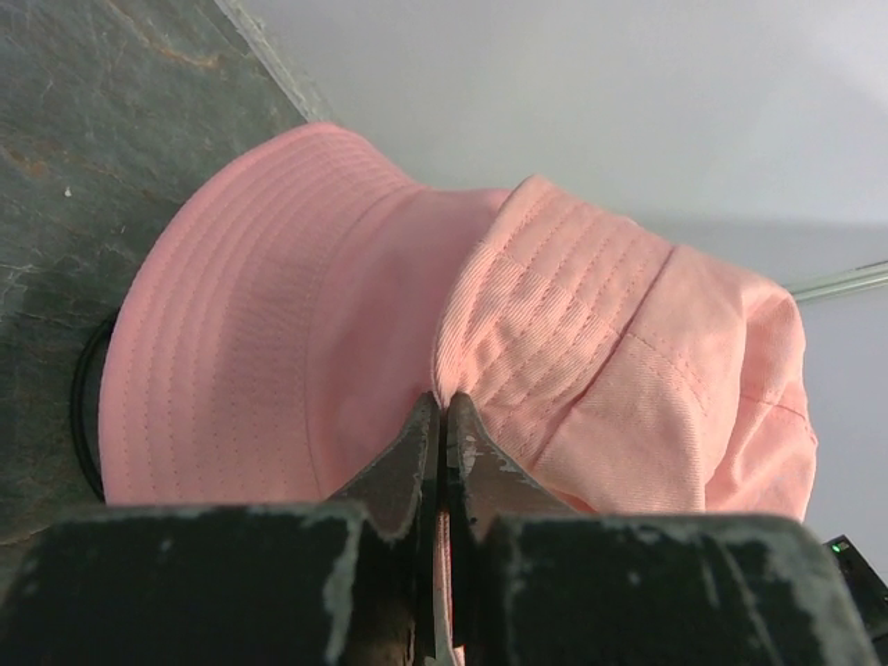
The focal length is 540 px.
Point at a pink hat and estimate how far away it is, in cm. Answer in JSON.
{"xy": [319, 290], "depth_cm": 19.8}
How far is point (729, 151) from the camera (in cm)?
65.1
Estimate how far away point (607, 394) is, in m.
0.148
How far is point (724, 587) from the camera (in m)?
0.031
